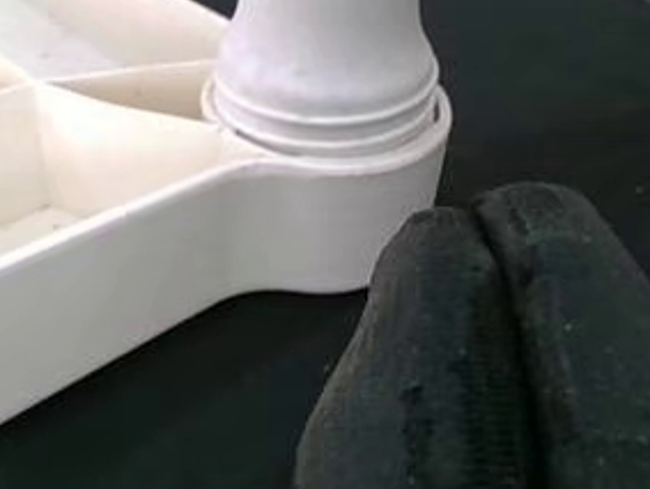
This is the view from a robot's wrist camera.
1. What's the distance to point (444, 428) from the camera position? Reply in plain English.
The z-distance from the camera to point (444, 428) is 6.4 centimeters.
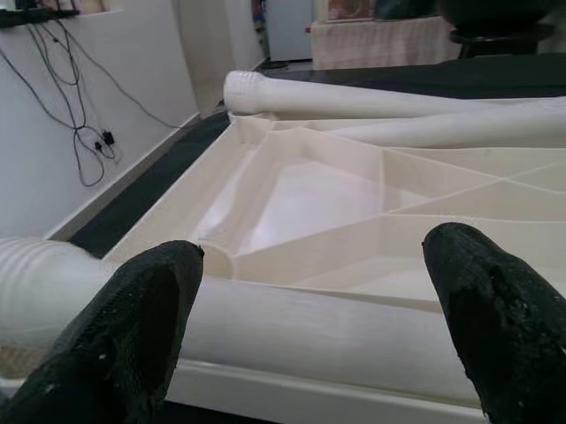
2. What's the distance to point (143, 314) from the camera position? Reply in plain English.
The z-distance from the camera to point (143, 314) is 6.8 centimeters.
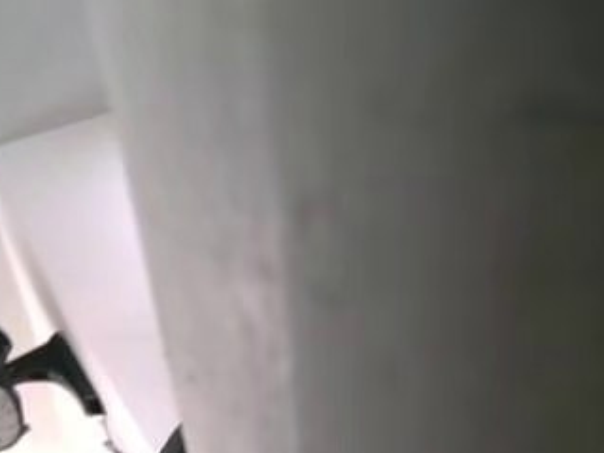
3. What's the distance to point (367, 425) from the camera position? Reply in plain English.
The z-distance from the camera to point (367, 425) is 5.1 centimeters.
